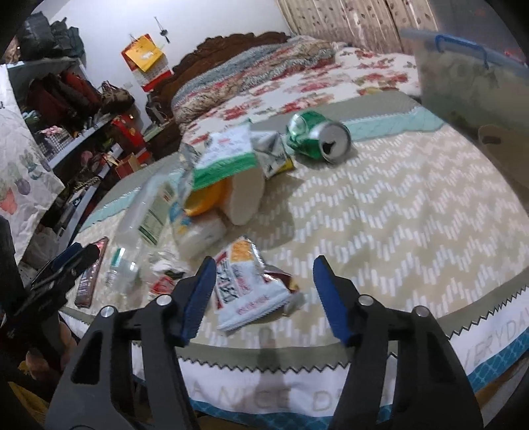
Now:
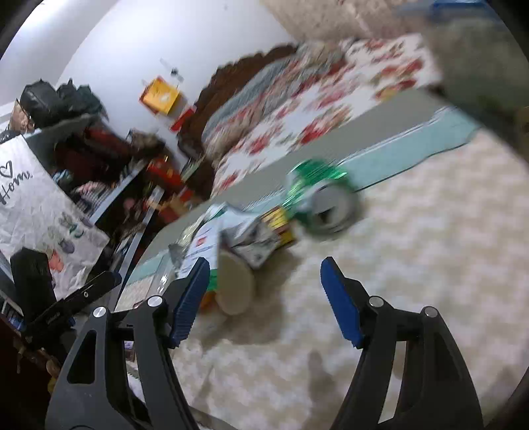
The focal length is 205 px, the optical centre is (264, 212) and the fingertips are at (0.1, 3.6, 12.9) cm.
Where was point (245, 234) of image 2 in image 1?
[266, 143]
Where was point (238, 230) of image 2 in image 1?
[260, 138]
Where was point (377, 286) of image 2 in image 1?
[370, 197]
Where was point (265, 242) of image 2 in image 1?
[277, 158]
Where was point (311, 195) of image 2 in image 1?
[318, 129]
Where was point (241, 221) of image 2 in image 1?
[260, 134]
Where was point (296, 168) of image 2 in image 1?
[301, 114]
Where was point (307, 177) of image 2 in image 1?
[312, 119]
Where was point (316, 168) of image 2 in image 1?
[319, 116]
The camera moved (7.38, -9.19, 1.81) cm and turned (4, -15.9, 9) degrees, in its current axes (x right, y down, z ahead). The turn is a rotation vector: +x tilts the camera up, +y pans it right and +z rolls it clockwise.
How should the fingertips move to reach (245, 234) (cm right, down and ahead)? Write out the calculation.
Match in image 1: (266, 143)
Lens distortion: small
Without the rotation = (266, 143) rotated by (-4, 15.9, -9) degrees = (314, 153)
Parallax in y = 153 − 234 = -81 px
Pixels from centre = 153 − 212 = -59 px
Depth = (focal length × move down − pixels from centre × move ahead) ÷ parallax = (205 × (-9.19) − (-59) × 1.81) ÷ (-81) = (-1883.95 − (-106.79)) ÷ (-81) = -1777.16 ÷ (-81) = 21.9 cm
Right of the camera = (x − centre x) × depth ÷ focal length = (245 − 264) × 21.9 ÷ 205 = -2.0 cm
Down from the camera = (y − centre y) × depth ÷ focal length = (234 − 212) × 21.9 ÷ 205 = 2.4 cm
Offset = (right, down, depth) − fingertips = (-2.0, 2.4, 21.9) − (0.1, 3.6, 12.9) = (-2.1, -1.2, 9.0) cm
If I closed now, would that point be between the fingertips? no
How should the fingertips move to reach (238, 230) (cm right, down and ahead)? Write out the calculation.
Match in image 1: (260, 138)
Lens distortion: small
Without the rotation = (260, 138) rotated by (-4, 15.9, -9) degrees = (307, 149)
Parallax in y = 149 − 230 = -81 px
Pixels from centre = 149 − 212 = -63 px
Depth = (focal length × move down − pixels from centre × move ahead) ÷ parallax = (205 × (-9.19) − (-63) × 1.81) ÷ (-81) = (-1883.95 − (-114.03)) ÷ (-81) = -1769.92 ÷ (-81) = 21.9 cm
Right of the camera = (x − centre x) × depth ÷ focal length = (238 − 264) × 21.9 ÷ 205 = -2.8 cm
Down from the camera = (y − centre y) × depth ÷ focal length = (230 − 212) × 21.9 ÷ 205 = 1.9 cm
Offset = (right, down, depth) − fingertips = (-2.8, 1.9, 21.9) − (0.1, 3.6, 12.9) = (-2.9, -1.7, 9.0) cm
If I closed now, would that point be between the fingertips? no
